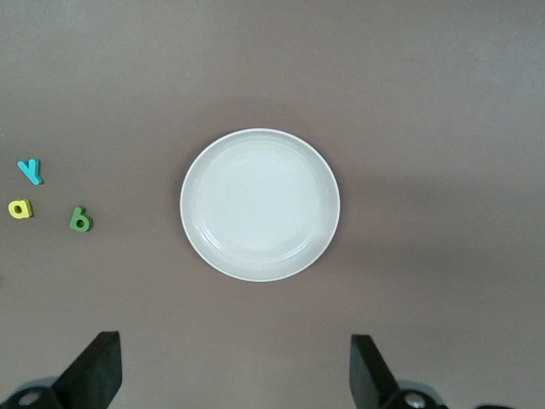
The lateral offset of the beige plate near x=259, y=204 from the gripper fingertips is 8 millimeters to the right.
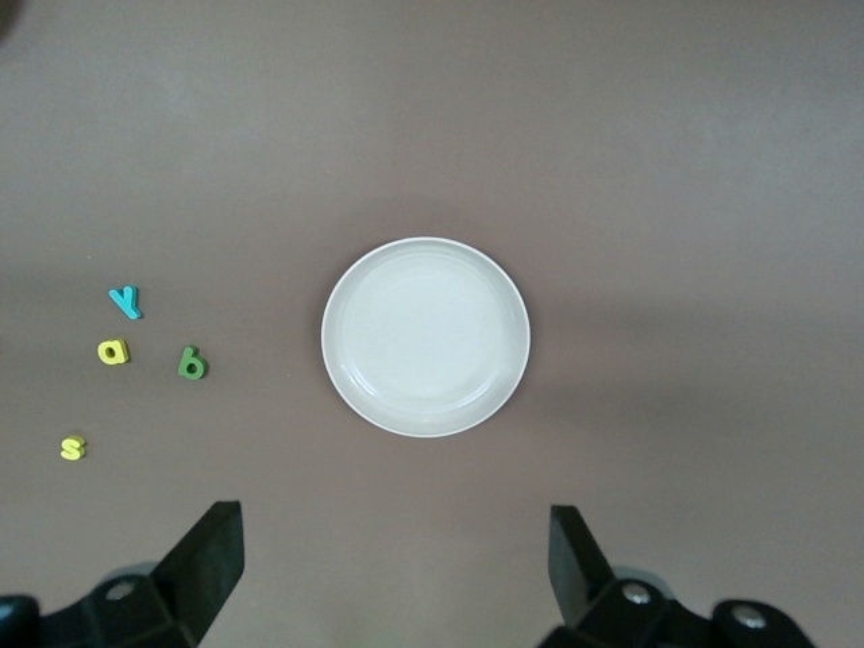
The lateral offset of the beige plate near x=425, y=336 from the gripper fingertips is 5 millimeters to the right.
